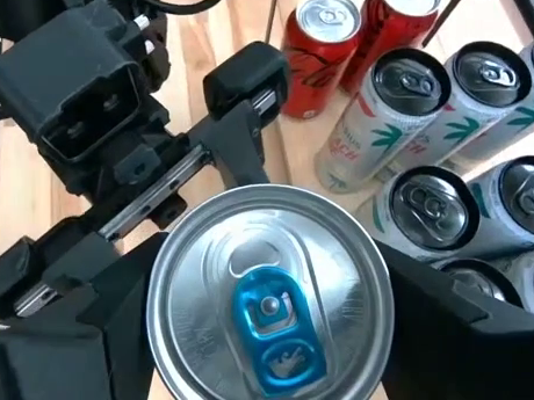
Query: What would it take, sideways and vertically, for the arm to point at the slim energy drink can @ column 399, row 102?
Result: right by 102 millimetres; up by 22 millimetres
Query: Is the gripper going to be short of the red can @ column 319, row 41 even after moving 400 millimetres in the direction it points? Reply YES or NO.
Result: NO
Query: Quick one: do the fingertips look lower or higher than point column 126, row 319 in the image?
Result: higher
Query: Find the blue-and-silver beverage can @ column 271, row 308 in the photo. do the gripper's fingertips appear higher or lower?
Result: higher
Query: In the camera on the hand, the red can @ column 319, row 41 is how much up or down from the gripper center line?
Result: up by 62 millimetres
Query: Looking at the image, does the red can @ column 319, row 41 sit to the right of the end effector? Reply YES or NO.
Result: YES
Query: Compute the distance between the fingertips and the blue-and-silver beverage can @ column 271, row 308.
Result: about 34 millimetres
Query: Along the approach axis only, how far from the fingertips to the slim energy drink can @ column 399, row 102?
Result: about 159 millimetres
